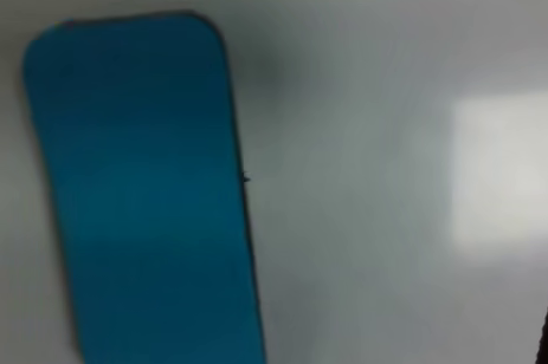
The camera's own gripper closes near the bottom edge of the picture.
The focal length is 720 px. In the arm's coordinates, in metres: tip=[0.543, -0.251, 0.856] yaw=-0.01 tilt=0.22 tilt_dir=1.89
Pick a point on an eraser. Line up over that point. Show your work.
Eraser: pixel (148, 214)
Spot straight below the gripper: (247, 230)
Gap right in the image ≈ -0.027 m
Gap up in the image ≈ 0.005 m
Image right, in the arm's axes = (cos(yaw), sin(yaw)) = (cos(-0.01), sin(-0.01)) = (1.000, -0.010)
Image up, in the arm's axes = (-sin(yaw), cos(yaw)) = (0.010, 1.000)
Move = gap right × image right + gap up × image up = -0.027 × (1.000, -0.010) + 0.005 × (0.010, 1.000) = (-0.027, 0.005) m
Goal = tip + move = (0.543, -0.251) + (-0.027, 0.005) = (0.516, -0.246) m
Distance to move = √((-0.027)² + 0.005²) = 0.027 m
Already lined up (within 0.02 m)? 0.027 ≥ 0.02, so no
